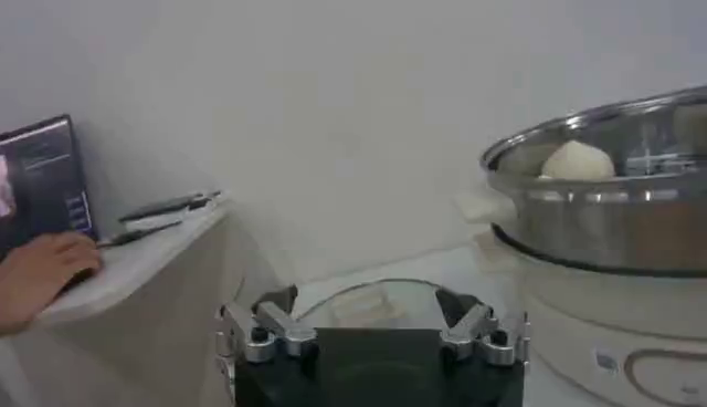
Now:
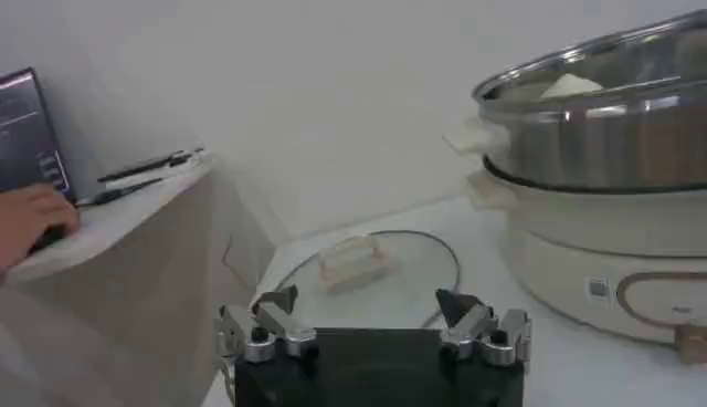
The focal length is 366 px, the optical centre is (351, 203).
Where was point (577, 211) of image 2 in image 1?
[582, 285]
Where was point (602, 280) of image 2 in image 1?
[609, 353]
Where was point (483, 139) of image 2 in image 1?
[490, 208]
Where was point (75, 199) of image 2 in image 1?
[97, 239]
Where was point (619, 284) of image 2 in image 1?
[626, 359]
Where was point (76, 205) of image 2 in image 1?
[98, 245]
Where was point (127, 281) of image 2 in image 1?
[138, 317]
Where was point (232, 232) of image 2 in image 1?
[243, 273]
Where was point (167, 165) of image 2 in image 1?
[186, 208]
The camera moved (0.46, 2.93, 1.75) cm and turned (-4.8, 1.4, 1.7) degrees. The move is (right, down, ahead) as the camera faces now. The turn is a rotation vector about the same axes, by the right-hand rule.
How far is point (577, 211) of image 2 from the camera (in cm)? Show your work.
Match in image 1: (582, 285)
Lens distortion: small
Without the rotation = (582, 285) rotated by (4.8, -1.4, -1.7) degrees = (568, 246)
Parallax in y = 246 - 211 = 35 px
Pixels from centre = 246 - 203 = 43 px
Depth = (focal length · move down - pixels from centre · move ahead) / parallax = (366 · 2.93 - 43 · 1.75) / 35 = (1072.38 - 75.25) / 35 = 997.13 / 35 = 28.5 cm
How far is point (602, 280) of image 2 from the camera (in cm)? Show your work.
Match in image 1: (609, 353)
Lens distortion: small
Without the rotation = (609, 353) rotated by (4.8, -1.4, -1.7) degrees = (592, 309)
Parallax in y = 309 - 280 = 29 px
Pixels from centre = 309 - 203 = 106 px
Depth = (focal length · move down - pixels from centre · move ahead) / parallax = (366 · 2.93 - 106 · 1.75) / 29 = (1072.38 - 185.5) / 29 = 886.88 / 29 = 30.6 cm
